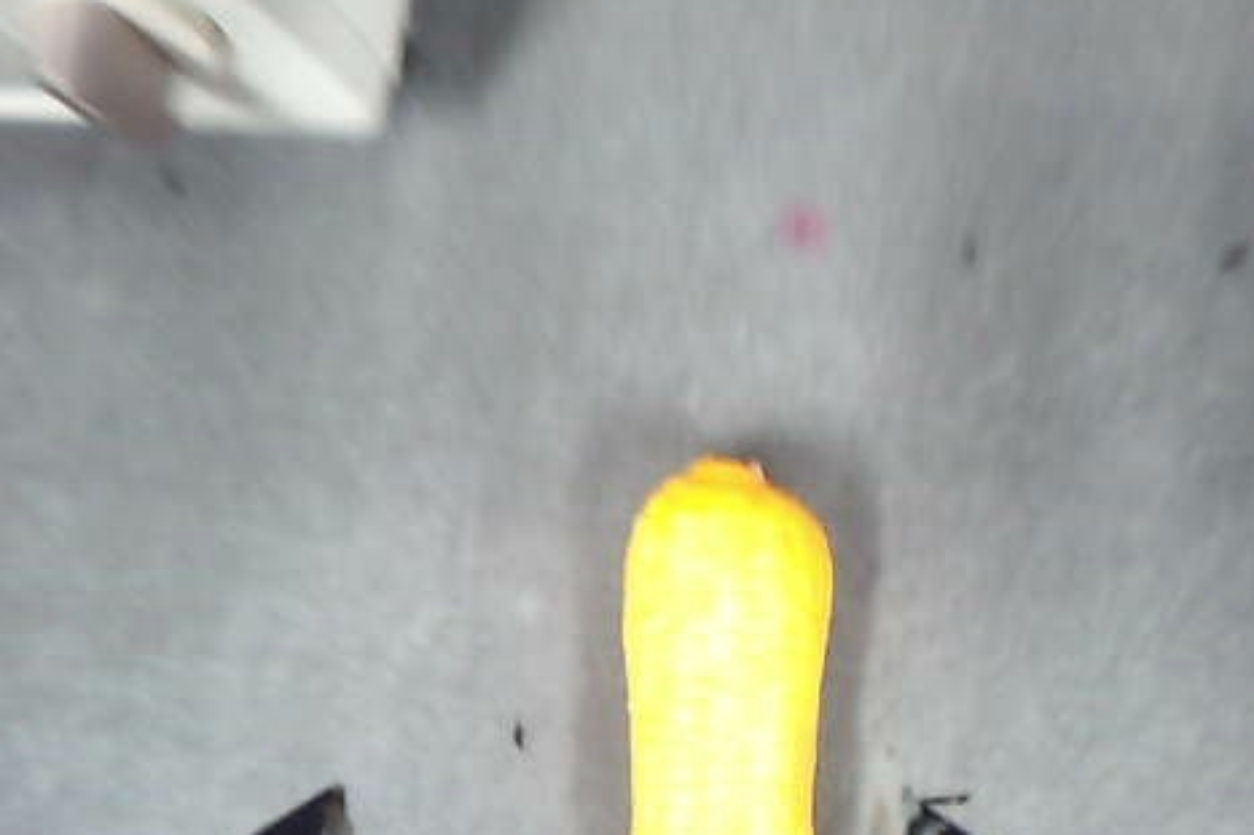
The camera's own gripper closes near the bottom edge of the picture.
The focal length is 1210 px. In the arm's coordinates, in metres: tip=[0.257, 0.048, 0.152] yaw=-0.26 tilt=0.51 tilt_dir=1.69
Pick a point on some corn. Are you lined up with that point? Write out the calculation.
Corn: pixel (726, 782)
Going straight down, the gripper lands at: (729, 773)
Offset right in the image ~ -0.002 m
Offset up in the image ~ -0.001 m
Image right, in the arm's axes = (cos(yaw), sin(yaw)) = (cos(-0.26), sin(-0.26)) = (0.966, -0.257)
Image up, in the arm's axes = (-sin(yaw), cos(yaw)) = (0.257, 0.966)
Move = offset right * image right + offset up * image up = -0.002 * (0.966, -0.257) + (-0.001) * (0.257, 0.966) = (-0.002, 0.000) m
Target = tip + move = (0.257, 0.048) + (-0.002, 0.000) = (0.255, 0.048) m
Distance to move = sqrt((-0.002)**2 + 0.000**2) = 0.002 m
Lined up (within 0.02 m)? 0.002 < 0.02, so yes
